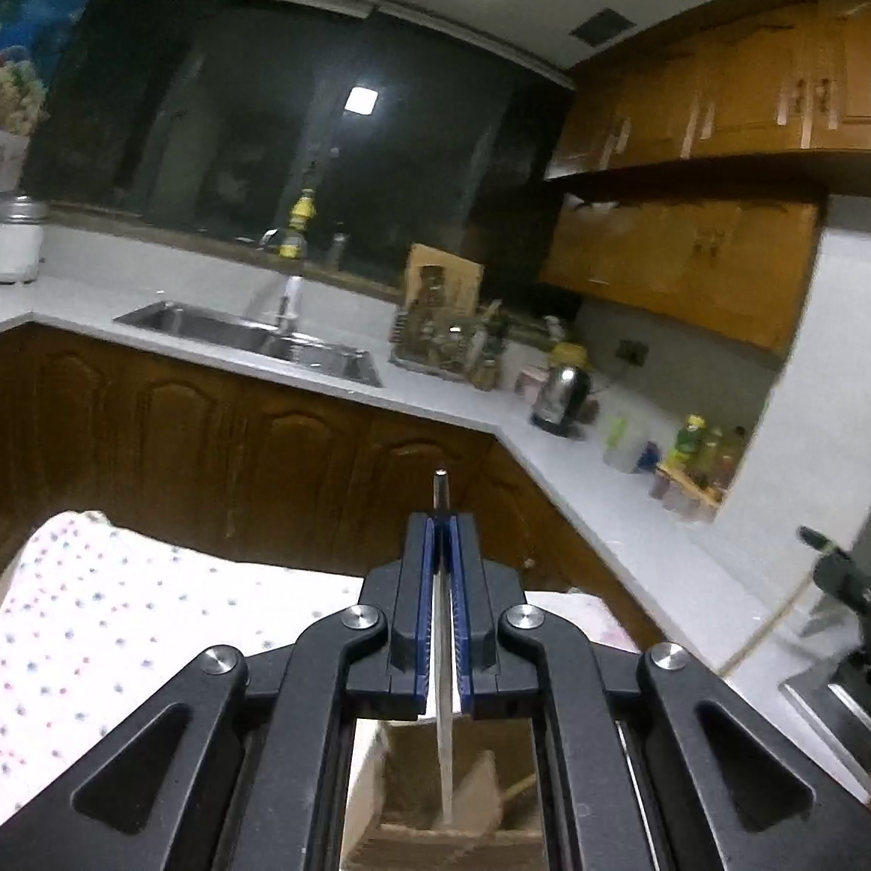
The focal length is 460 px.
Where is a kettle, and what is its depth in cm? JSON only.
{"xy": [565, 389], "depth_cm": 145.6}
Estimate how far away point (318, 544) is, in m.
1.358
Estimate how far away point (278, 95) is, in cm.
149.6
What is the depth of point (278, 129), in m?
1.548
